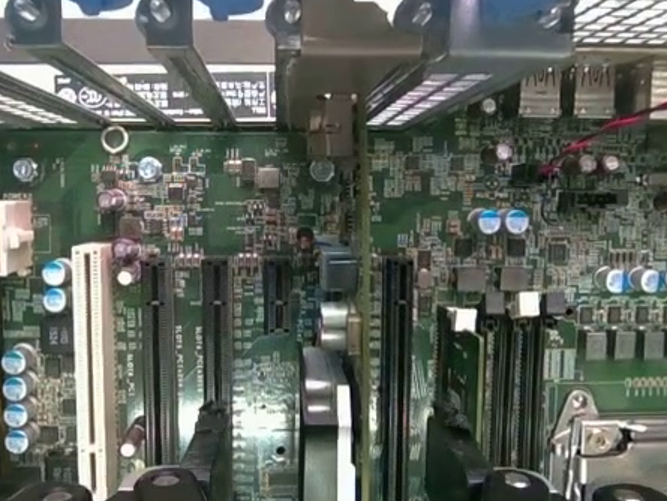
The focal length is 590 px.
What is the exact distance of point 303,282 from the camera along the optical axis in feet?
0.669

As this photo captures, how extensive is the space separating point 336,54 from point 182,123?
0.353 ft

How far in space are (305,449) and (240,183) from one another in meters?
0.095

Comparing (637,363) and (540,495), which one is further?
(637,363)

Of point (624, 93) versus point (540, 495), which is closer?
point (540, 495)

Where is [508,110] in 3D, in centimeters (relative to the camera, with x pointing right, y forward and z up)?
(5.8, 20.0, 4.7)

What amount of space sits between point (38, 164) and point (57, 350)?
63mm

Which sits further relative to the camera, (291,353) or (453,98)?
(291,353)

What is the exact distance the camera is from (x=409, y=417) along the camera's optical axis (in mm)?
211

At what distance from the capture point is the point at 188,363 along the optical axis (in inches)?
7.98

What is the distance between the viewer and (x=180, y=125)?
191mm

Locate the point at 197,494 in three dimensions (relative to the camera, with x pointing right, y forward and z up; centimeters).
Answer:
(-2.3, 9.9, -4.1)

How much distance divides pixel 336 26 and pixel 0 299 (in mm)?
161

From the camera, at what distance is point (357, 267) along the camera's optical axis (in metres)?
0.143

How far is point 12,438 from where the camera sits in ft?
0.623

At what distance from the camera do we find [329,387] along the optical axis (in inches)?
5.56

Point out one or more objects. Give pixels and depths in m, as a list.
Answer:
- gpu (323, 453): 0.137 m
- green motherboard (453, 221): 0.207 m

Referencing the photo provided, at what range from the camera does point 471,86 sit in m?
0.120
